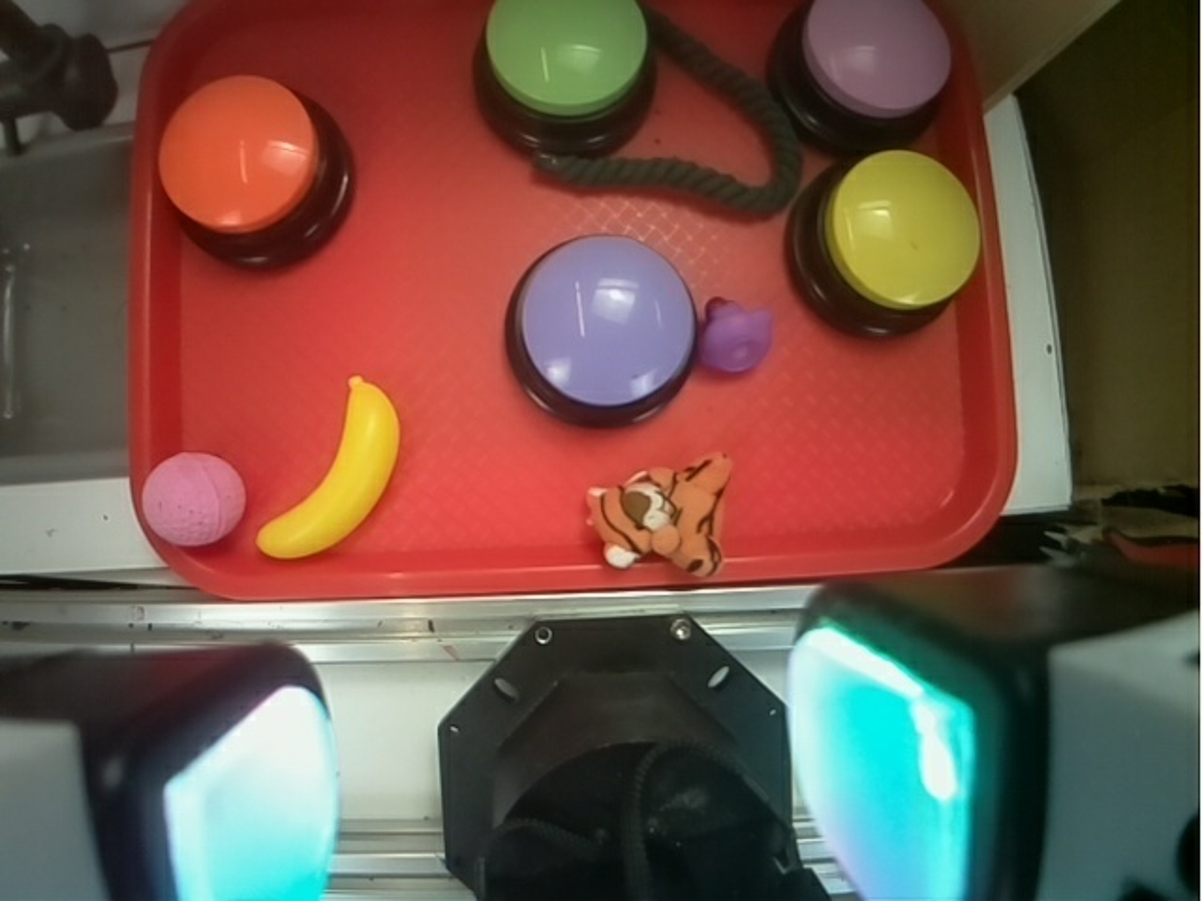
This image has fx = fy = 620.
Query: Confirm or deny: the pink textured ball at 192,496 is wider than 2.5 cm. Return a boolean.
Result: true
Query: Given the red tray at 434,404 and the pink textured ball at 192,496, return the one farther from the camera.
Result: the red tray
Query: Give me the depth of the yellow button at 902,231.
Result: about 26.9 cm
